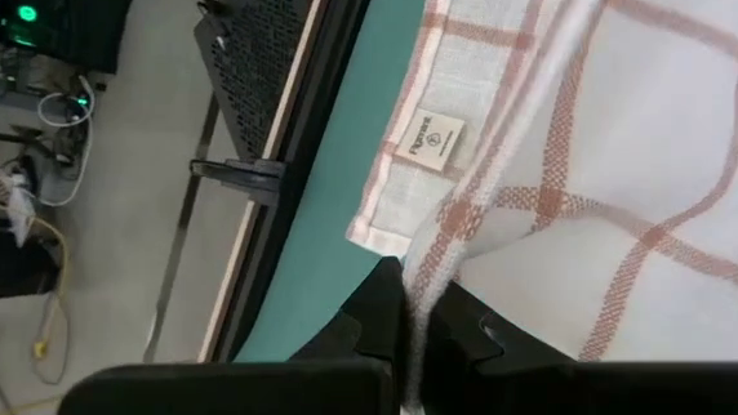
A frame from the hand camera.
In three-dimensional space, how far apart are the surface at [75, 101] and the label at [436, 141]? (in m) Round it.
2.79 meters or so.
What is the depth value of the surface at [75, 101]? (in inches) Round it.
The camera is 92 inches from the surface at [75, 101].
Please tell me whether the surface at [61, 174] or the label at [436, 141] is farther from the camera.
The surface at [61, 174] lies farther out.
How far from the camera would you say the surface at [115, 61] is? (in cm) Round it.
219 centimeters from the camera.
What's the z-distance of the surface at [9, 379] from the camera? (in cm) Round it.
Maybe 299 centimeters.
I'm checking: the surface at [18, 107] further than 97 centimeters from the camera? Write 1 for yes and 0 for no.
1
